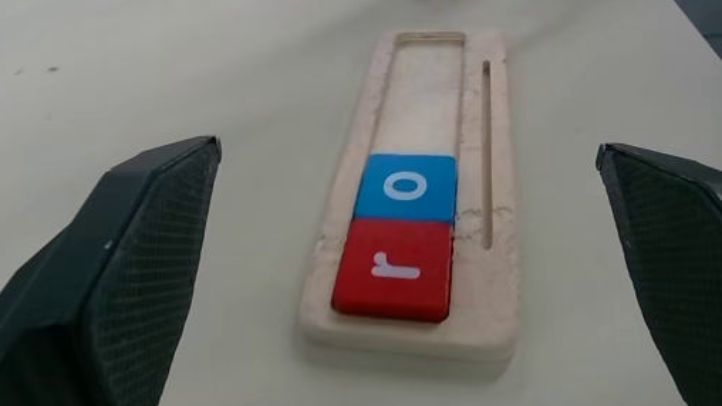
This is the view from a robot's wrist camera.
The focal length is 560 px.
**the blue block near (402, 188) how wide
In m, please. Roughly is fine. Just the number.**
0.03

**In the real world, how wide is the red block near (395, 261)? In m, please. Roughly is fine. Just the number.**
0.03

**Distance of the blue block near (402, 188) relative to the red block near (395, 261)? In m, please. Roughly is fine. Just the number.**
0.03

